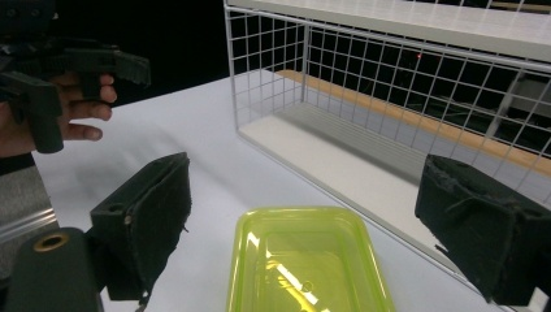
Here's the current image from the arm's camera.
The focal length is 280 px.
* **far object the yellow-green lidded plastic container located at [306, 265] vs the surface at [179, 133]:** surface at [179, 133]
* **nearest to cam (the surface at [64, 94]|the surface at [422, 141]):** surface at [64, 94]
* **depth of the surface at [281, 238] (centimetres):** 28.3
* **camera-to-surface at [452, 38] distance (centimetres):** 21.6
* **the surface at [452, 38] / the yellow-green lidded plastic container located at [306, 265] distance (centimetres):** 22.8
* **more distant: the surface at [95, 160] or the surface at [481, 276]:** surface at [95, 160]
* **range the surface at [95, 160] to the surface at [422, 141] (centimetres):** 48.1
